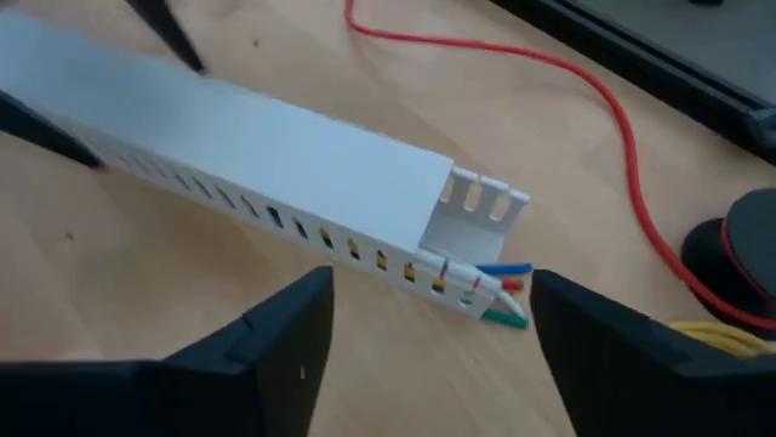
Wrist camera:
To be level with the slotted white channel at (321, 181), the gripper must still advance 2.6 inches.
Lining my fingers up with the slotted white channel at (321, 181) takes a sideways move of 1.6 inches left.
